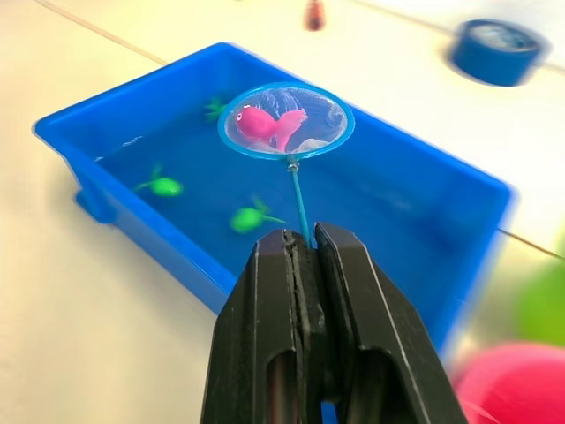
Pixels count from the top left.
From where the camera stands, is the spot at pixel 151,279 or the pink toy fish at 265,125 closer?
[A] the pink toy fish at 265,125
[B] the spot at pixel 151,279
[A] the pink toy fish at 265,125
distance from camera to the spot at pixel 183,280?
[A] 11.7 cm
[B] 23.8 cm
[B] 23.8 cm
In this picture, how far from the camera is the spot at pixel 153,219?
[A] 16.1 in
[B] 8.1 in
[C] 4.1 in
[B] 8.1 in
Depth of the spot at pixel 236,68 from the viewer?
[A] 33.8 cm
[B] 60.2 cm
[A] 33.8 cm
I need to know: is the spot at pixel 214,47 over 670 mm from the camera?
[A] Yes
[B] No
[B] No
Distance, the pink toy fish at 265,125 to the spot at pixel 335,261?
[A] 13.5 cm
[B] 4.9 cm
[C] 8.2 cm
[A] 13.5 cm
